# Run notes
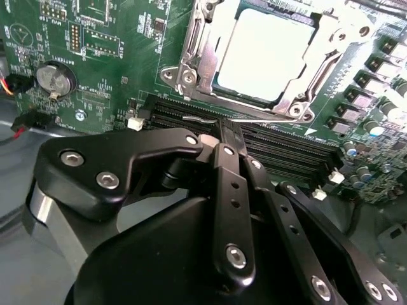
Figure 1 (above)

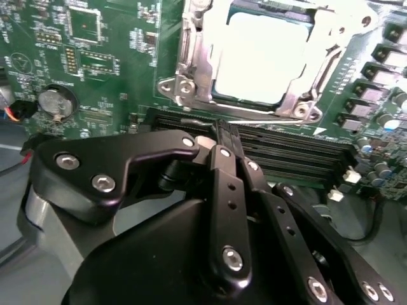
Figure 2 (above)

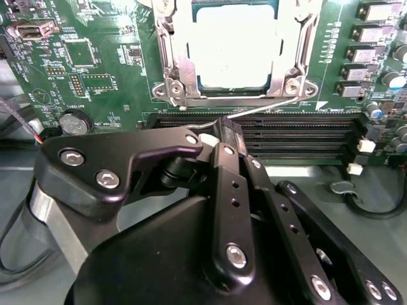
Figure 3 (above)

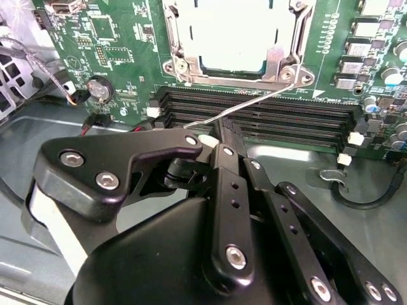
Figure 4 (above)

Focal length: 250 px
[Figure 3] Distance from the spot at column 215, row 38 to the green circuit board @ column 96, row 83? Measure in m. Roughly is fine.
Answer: ~0.08 meters
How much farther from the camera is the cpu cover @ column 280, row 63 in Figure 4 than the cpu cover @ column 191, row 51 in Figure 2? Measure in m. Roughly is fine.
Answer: 0.02 meters
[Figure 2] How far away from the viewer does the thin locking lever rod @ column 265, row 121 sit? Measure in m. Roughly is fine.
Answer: ~0.16 meters
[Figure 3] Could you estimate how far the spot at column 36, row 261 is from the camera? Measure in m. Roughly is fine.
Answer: ~0.15 meters
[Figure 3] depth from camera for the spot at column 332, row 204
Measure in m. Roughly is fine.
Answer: ~0.17 meters
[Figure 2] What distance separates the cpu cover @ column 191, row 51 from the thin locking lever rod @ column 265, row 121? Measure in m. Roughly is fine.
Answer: ~0.06 meters
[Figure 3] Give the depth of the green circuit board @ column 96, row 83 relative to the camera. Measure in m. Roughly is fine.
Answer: ~0.16 meters
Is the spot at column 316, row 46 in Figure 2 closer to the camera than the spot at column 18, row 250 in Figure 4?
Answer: yes
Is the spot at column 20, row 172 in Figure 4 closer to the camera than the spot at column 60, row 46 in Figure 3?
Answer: no
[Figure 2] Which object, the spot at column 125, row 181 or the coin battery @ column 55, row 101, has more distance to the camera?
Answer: the coin battery @ column 55, row 101
